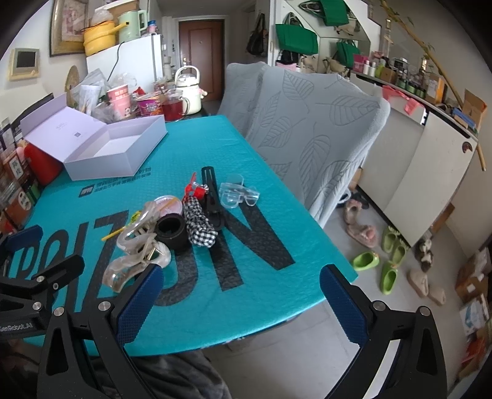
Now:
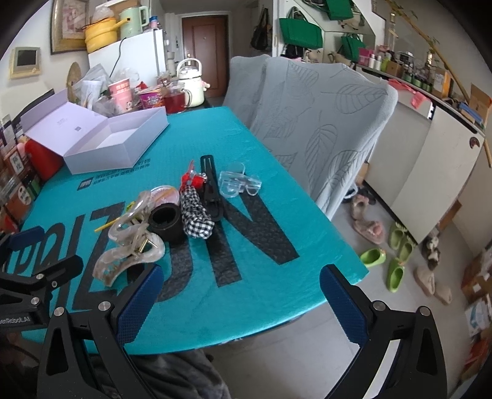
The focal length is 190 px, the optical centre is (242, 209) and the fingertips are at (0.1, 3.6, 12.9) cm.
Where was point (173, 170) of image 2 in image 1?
[174, 179]
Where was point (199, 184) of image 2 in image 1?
[201, 195]
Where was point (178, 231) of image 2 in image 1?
[183, 240]
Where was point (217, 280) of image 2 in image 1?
[221, 285]
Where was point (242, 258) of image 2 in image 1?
[243, 265]
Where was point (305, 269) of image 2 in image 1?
[301, 274]
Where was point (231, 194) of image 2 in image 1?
[231, 205]
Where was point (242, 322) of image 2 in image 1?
[243, 322]
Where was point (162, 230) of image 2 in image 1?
[169, 239]
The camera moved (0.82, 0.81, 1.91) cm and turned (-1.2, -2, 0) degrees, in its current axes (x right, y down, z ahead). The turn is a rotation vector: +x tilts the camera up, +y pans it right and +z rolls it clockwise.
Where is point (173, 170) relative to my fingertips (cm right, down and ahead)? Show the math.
Same point in image 1: (174, 179)
Lens distortion: small
With the camera's turn undone = (174, 179) rotated by (1.2, 2, 0) degrees = (181, 175)
Disparity in x = 181 - 173 = 8 px, too small to triangulate
Depth ≈ 31.2 cm
Right of the camera ≈ -12.0 cm
Down from the camera ≈ -6.8 cm
From the fingertips = (right, down, depth) - fingertips = (-12.0, -6.8, 31.2) - (0.1, 3.6, 12.9) = (-12.1, -10.4, 18.3) cm
Would the fingertips close on that exact spot? no
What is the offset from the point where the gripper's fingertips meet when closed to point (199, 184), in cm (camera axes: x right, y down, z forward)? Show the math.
Same point in image 1: (201, 195)
Lens distortion: small
With the camera's turn undone = (201, 195) rotated by (1.2, 2, 0) degrees = (208, 191)
Disparity in x = 208 - 199 = 9 px, too small to triangulate
Depth ≈ 25.1 cm
Right of the camera = (x - centre x) × depth / focal length = (199 - 242) × 25.1 / 190 = -5.7 cm
Down from the camera = (y - centre y) × depth / focal length = (184 - 209) × 25.1 / 190 = -3.3 cm
From the fingertips = (right, down, depth) - fingertips = (-5.7, -3.3, 25.1) - (0.1, 3.6, 12.9) = (-5.8, -6.9, 12.2) cm
Would the fingertips close on that exact spot? no
